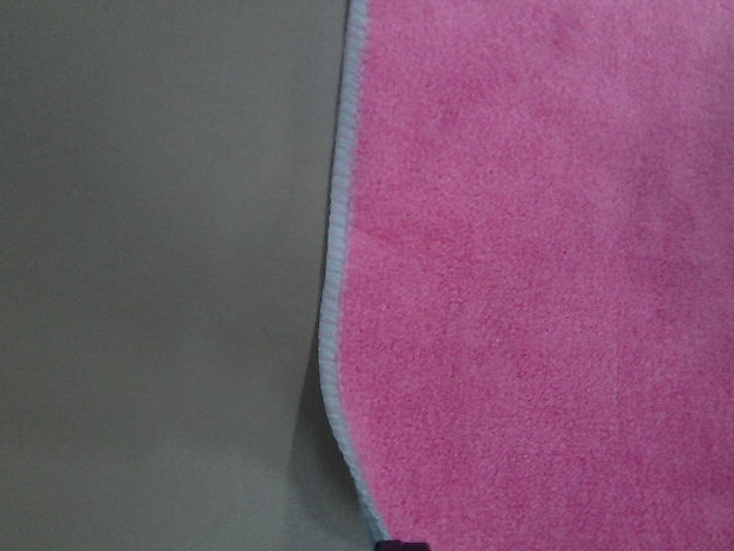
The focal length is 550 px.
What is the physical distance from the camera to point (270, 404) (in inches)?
7.07

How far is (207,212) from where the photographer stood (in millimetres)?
170

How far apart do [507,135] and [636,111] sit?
0.060 meters

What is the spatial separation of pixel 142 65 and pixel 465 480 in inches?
6.81

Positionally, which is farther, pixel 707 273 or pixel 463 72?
pixel 707 273

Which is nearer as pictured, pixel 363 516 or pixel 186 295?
pixel 186 295

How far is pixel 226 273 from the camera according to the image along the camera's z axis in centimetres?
17.3

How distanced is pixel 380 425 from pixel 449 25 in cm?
14.0

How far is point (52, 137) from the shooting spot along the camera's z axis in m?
0.156

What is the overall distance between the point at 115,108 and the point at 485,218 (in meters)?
0.125

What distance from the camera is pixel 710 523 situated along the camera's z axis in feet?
0.772

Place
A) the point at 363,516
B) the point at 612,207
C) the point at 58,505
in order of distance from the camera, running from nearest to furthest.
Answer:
the point at 58,505
the point at 363,516
the point at 612,207

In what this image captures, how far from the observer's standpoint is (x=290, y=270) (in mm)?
179

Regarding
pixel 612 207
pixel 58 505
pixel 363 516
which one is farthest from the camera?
pixel 612 207

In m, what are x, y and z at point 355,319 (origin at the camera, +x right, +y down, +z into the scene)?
(-0.004, 0.015, 0.184)

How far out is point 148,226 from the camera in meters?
0.165

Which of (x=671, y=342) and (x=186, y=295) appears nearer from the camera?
(x=186, y=295)

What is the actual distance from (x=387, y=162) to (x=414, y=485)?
0.367 feet

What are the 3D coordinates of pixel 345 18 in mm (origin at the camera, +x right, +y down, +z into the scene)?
(-7, -84, 179)

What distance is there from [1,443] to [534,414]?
0.175m

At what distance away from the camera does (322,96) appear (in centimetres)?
17.8

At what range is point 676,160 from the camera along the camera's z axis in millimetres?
224

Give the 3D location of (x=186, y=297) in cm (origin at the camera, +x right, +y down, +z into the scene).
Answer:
(-5.6, 0.7, 17.0)
